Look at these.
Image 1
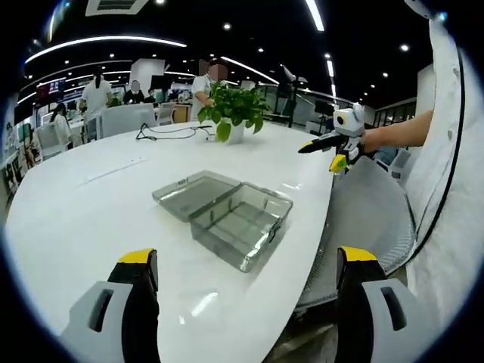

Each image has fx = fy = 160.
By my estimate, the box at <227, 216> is 30.1 cm from the camera.
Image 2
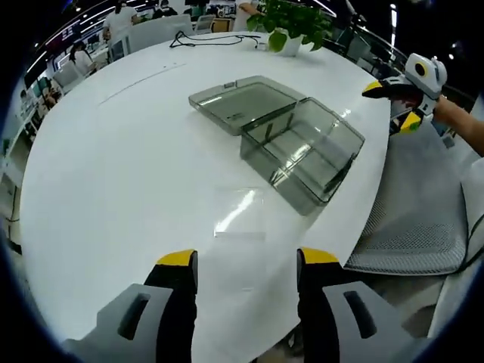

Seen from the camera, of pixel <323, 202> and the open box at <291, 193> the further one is the open box at <291, 193>.
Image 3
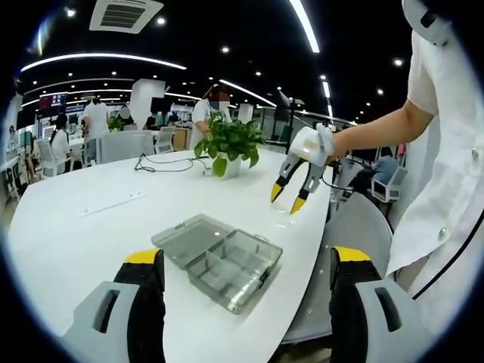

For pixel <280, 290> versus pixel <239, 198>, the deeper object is pixel <239, 198>.
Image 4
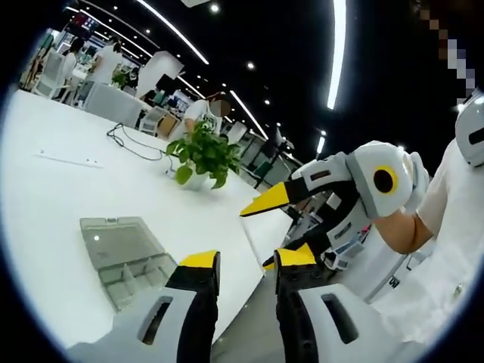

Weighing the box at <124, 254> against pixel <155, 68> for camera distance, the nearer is the box at <124, 254>.
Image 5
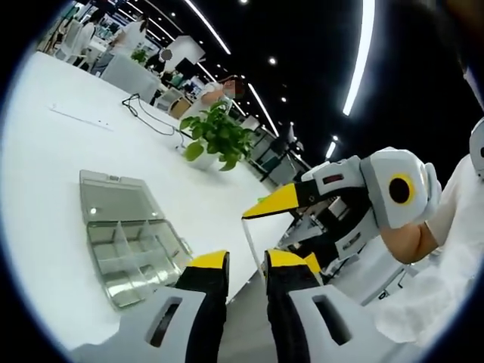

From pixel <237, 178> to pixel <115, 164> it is 90.9 cm.
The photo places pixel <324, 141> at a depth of 434.9 cm.
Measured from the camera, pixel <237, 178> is 116.2 cm away.
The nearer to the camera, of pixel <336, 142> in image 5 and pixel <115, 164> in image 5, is pixel <115, 164> in image 5.
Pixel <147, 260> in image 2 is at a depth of 12.4 cm.
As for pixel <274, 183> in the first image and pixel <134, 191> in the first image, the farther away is pixel <274, 183> in the first image.
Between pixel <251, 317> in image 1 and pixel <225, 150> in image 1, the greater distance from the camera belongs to pixel <225, 150> in image 1.
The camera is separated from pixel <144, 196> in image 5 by 28.1 cm.
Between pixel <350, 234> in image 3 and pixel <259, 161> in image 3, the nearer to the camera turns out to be pixel <350, 234> in image 3.
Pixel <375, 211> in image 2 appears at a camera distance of 18.9 cm.
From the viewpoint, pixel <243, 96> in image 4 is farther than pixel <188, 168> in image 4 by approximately 409.2 cm.
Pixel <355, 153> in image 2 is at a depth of 16.8 cm.
